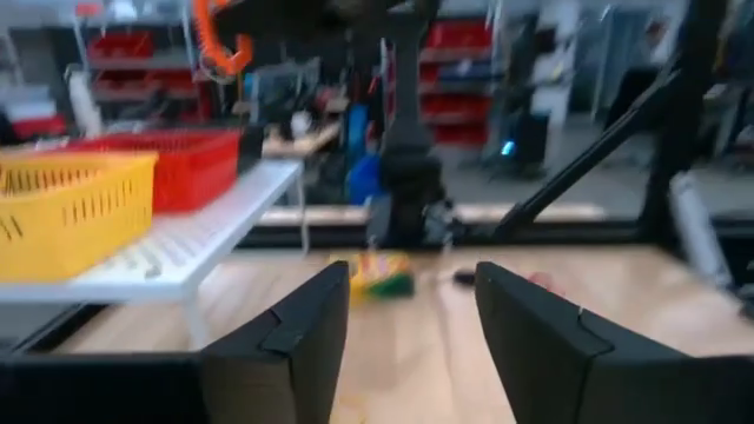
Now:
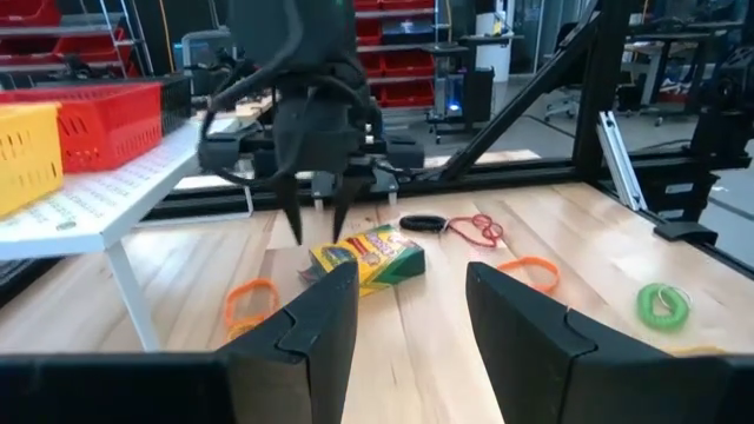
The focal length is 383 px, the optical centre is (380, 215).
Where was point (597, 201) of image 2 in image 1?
[668, 269]
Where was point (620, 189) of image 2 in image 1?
[697, 257]
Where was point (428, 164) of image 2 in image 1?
[484, 216]
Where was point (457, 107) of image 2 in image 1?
[511, 148]
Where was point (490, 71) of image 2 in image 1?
[547, 114]
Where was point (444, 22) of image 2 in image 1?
[502, 64]
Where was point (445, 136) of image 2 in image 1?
[497, 174]
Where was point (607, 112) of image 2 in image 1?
[684, 174]
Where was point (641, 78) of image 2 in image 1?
[714, 125]
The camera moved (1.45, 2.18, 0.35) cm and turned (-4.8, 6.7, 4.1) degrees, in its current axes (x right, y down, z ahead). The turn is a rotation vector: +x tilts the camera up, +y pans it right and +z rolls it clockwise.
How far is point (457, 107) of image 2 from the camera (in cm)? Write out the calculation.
Match in image 1: (511, 148)
Lens distortion: small
Corrected for the turn = (511, 148) rotated by (4.8, -6.7, -4.1) degrees = (459, 109)
Disparity in x = 459 − 457 = 2 px, too small to triangulate
Estimated depth ≈ 366.6 cm
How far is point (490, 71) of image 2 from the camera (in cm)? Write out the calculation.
Match in image 1: (547, 114)
Lens distortion: small
Corrected for the turn = (547, 114) rotated by (4.8, -6.7, -4.1) degrees = (491, 74)
Disparity in y = 74 − 71 = 3 px, too small to triangulate
Estimated depth ≈ 345.0 cm
